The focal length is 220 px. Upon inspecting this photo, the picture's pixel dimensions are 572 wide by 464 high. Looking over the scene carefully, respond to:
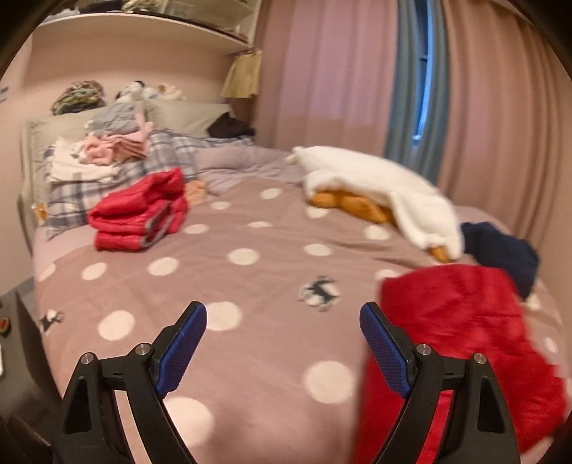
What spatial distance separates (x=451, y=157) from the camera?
90.7 centimetres

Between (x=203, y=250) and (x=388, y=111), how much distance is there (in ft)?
4.110

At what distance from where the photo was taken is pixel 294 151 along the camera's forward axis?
72.1cm

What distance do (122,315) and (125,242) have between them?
216mm

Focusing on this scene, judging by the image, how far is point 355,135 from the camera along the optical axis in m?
1.210

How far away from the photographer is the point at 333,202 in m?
0.670

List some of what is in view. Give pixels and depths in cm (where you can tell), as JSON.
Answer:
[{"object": "red padded jacket", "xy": [461, 343]}, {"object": "dotted bedspread", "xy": [250, 271], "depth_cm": 44.3}, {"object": "folded red garment", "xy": [139, 218], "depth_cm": 44.0}]

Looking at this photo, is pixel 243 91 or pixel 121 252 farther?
pixel 243 91

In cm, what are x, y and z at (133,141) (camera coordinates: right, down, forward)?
(-55.8, -38.5, 60.7)

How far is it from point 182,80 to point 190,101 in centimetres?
25.8

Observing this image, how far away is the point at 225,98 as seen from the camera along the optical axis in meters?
1.427

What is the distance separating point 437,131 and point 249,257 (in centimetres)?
122.3

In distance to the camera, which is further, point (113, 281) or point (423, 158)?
point (423, 158)

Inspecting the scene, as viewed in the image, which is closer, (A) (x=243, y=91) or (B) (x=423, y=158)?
(B) (x=423, y=158)

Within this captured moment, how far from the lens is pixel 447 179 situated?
0.963 metres

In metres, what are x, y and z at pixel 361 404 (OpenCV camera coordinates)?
(0.096, 0.199, 0.211)

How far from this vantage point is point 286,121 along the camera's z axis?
138.4cm

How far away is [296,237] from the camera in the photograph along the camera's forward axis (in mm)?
592
